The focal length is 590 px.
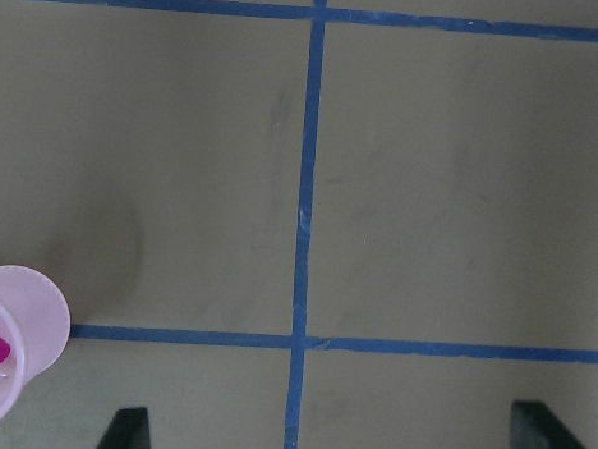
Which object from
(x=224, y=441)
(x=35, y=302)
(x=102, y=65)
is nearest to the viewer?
(x=35, y=302)

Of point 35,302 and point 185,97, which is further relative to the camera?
point 185,97

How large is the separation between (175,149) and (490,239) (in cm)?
23.8

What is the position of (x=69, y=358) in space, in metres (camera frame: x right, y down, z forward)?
(-0.165, 0.097, 0.428)

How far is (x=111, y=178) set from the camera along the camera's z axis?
42.0cm

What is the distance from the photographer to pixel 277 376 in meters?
0.439

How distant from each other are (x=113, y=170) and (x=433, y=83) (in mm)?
239

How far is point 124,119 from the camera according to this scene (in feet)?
1.370

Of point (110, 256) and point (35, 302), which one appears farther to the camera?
point (110, 256)

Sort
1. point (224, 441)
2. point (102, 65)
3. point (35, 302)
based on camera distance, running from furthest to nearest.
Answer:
point (224, 441)
point (102, 65)
point (35, 302)

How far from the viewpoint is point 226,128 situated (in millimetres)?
423

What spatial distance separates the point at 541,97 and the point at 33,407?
432mm

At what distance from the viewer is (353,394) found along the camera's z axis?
44.4 centimetres

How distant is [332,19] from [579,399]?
0.336 m

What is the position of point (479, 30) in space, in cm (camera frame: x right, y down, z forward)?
(13.1, -14.1, 43.0)

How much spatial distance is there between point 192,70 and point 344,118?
0.114m

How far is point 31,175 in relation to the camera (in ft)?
1.366

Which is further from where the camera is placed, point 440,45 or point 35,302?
point 440,45

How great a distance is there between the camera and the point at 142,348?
0.431 meters

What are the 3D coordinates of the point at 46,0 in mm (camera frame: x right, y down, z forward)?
(-177, -157, 408)

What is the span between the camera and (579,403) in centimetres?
45.5

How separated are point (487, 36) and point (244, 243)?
9.10 inches

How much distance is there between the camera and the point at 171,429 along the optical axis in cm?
43.7
